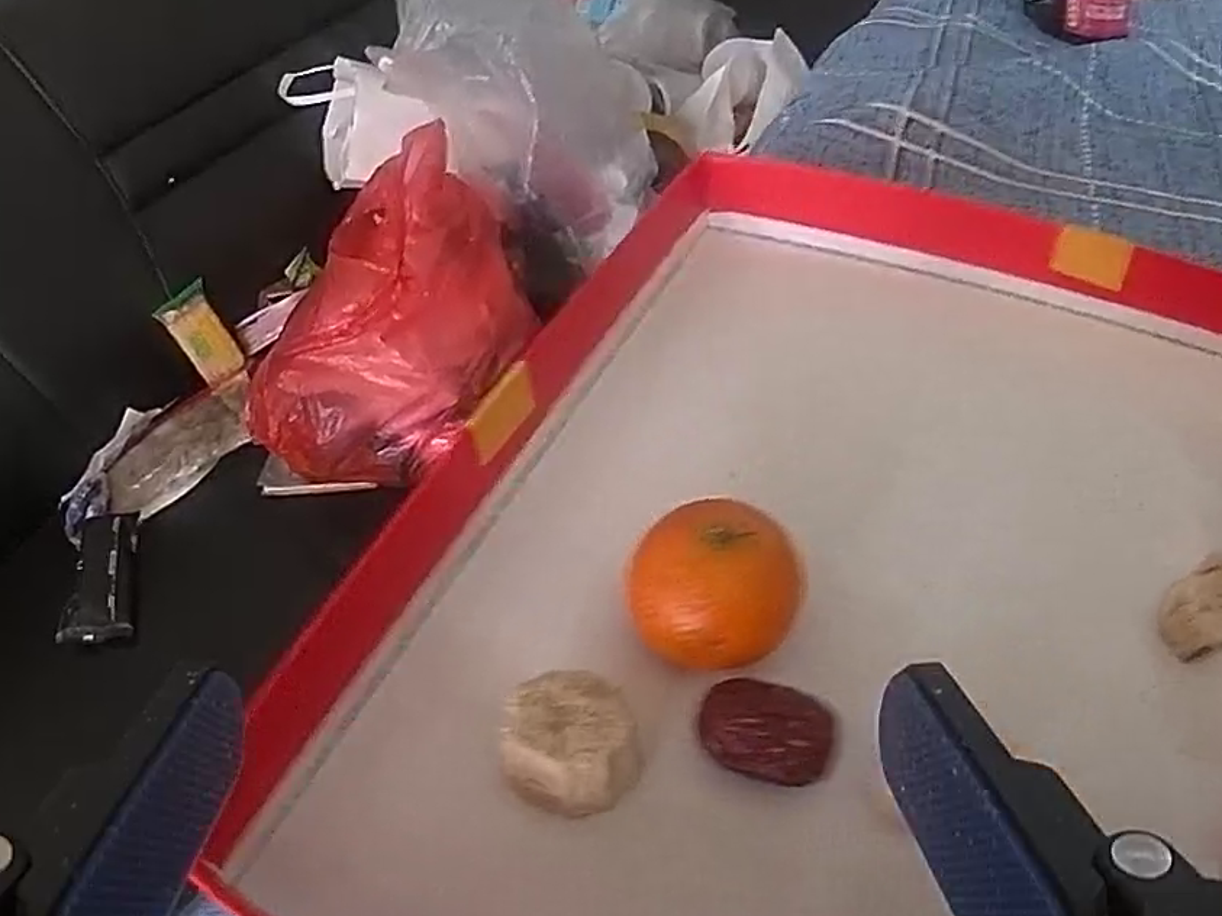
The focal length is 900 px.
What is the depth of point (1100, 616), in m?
0.17
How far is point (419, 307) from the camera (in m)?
0.61
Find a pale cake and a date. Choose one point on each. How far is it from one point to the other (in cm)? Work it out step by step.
Pale cake: pixel (570, 742), depth ≈ 15.2 cm
Date: pixel (766, 734), depth ≈ 15.0 cm
Offset across the image ≈ 3.5 cm
Depth offset = 15.2 - 15.0 = 0.2 cm
Straight-line distance = √(offset across the image² + depth offset²) = √(3.5² + 0.2²) = 3.5 cm
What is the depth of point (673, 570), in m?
0.16
